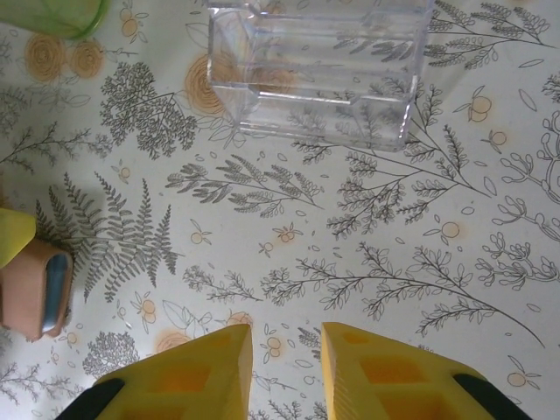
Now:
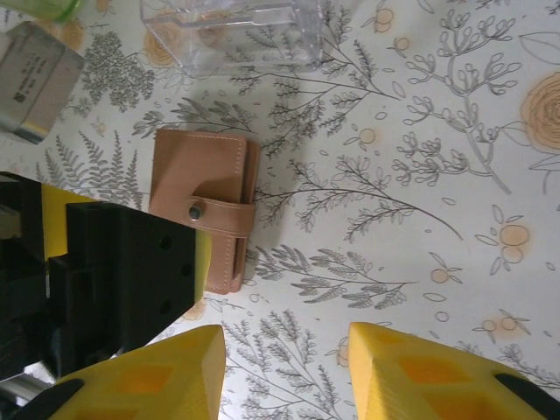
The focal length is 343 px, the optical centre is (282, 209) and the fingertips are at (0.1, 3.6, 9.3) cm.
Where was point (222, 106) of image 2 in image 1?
[282, 172]
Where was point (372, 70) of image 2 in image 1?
[462, 161]
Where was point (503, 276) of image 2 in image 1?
out of view
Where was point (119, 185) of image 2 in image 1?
[147, 242]
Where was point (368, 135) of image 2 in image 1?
[452, 229]
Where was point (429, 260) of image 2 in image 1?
[507, 363]
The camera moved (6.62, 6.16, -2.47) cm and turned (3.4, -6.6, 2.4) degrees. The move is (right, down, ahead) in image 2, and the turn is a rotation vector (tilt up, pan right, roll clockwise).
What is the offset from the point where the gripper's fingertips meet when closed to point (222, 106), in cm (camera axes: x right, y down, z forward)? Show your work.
Match in image 1: (282, 172)
Lens distortion: small
With the camera's turn undone = (282, 172) rotated by (-3.4, 6.6, -2.4) degrees = (320, 192)
Parallax in x = 320 − 222 = 98 px
Pixels from centre = 320 − 282 = 38 px
Depth = (focal length × move right − pixels from centre × move ahead) ÷ parallax = (343 × 6.62 − 38 × (-2.47)) ÷ 98 = (2270.66 − (-93.86)) ÷ 98 = 2364.52 ÷ 98 = 24.1 cm
Right of the camera = (x − centre x) × depth ÷ focal length = (222 − 282) × 24.1 ÷ 343 = -4.2 cm
Down from the camera = (y − centre y) × depth ÷ focal length = (106 − 209) × 24.1 ÷ 343 = -7.2 cm
Offset = (right, down, depth) − fingertips = (-4.2, -7.2, 24.1) − (0.1, 3.6, 9.3) = (-4.3, -10.8, 14.8) cm
Between the fingers? no
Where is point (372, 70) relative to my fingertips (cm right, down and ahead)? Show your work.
Match in image 1: (462, 161)
Lens distortion: small
With the camera's turn undone = (462, 161) rotated by (-3.4, 6.6, -2.4) degrees = (512, 170)
Parallax in x = 512 − 372 = 140 px
Pixels from centre = 512 − 282 = 230 px
Depth = (focal length × move right − pixels from centre × move ahead) ÷ parallax = (343 × 6.62 − 230 × (-2.47)) ÷ 140 = (2270.66 − (-568.1)) ÷ 140 = 2838.76 ÷ 140 = 20.3 cm
Right of the camera = (x − centre x) × depth ÷ focal length = (372 − 282) × 20.3 ÷ 343 = 5.3 cm
Down from the camera = (y − centre y) × depth ÷ focal length = (70 − 209) × 20.3 ÷ 343 = -8.2 cm
Offset = (right, down, depth) − fingertips = (5.3, -8.2, 20.3) − (0.1, 3.6, 9.3) = (5.2, -11.8, 11.0) cm
Between the fingers? no
